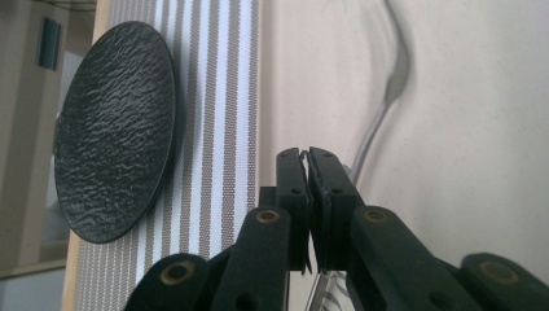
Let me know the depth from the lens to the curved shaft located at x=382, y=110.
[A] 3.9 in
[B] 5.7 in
B

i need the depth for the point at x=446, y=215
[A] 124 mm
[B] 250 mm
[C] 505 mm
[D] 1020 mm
A

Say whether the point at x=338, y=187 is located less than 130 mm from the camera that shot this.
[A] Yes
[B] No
A

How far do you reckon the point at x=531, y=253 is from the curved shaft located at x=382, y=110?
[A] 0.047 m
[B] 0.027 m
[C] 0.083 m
C

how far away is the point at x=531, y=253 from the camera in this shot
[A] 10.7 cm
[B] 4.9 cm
A

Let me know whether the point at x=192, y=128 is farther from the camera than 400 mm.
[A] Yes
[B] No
B

